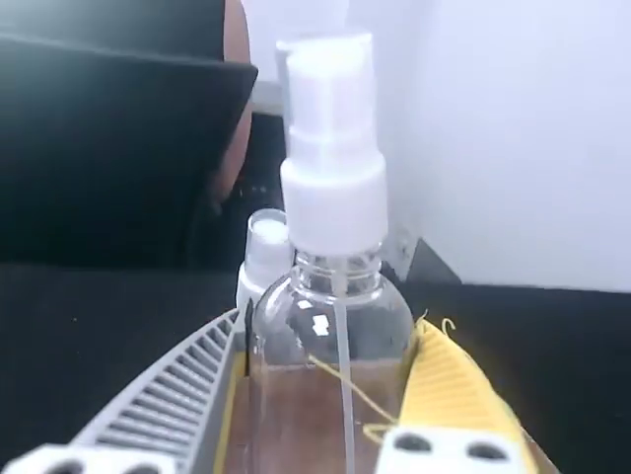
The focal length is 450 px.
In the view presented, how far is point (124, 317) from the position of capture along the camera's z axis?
0.34 metres

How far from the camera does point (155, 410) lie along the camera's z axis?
8.6 centimetres

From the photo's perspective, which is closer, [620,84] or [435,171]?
[620,84]

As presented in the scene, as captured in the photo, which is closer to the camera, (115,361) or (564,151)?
(115,361)

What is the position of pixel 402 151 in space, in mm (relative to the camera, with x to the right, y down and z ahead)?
(297, -239, 1352)

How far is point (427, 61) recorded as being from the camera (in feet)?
3.95

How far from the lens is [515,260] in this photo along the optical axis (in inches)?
38.16

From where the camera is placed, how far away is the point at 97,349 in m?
0.31

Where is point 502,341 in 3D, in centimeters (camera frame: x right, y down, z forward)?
(18.0, 10.0, 41.0)

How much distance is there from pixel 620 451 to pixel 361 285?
0.33 meters

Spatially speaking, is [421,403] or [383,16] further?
[383,16]

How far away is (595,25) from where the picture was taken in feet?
2.57

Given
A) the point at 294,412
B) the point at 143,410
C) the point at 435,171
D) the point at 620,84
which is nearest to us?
the point at 143,410

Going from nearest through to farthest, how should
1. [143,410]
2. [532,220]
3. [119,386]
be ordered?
[143,410] → [119,386] → [532,220]

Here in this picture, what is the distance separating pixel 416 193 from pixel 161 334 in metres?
1.09

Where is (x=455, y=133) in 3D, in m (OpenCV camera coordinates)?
(0.377, -0.242, 1.124)

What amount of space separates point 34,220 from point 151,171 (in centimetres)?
15.7

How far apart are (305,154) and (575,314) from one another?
49.5cm

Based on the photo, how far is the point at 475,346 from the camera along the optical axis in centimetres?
39.6

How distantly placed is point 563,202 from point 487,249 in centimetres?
22.3

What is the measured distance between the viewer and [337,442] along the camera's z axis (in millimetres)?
104

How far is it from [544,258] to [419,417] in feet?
3.05

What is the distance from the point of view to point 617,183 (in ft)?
2.51
